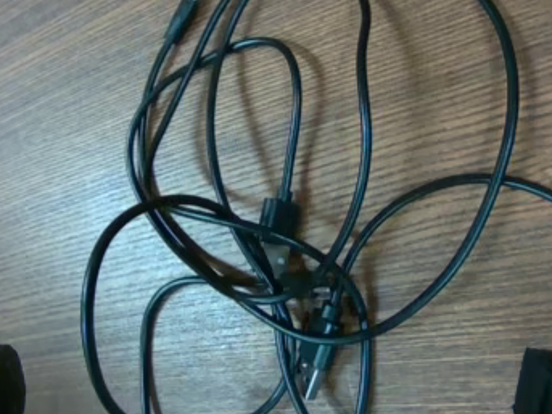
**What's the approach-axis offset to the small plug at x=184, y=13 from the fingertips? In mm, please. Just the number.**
165

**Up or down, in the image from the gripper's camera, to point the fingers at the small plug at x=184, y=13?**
up

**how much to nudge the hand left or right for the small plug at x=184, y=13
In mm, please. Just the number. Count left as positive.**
42

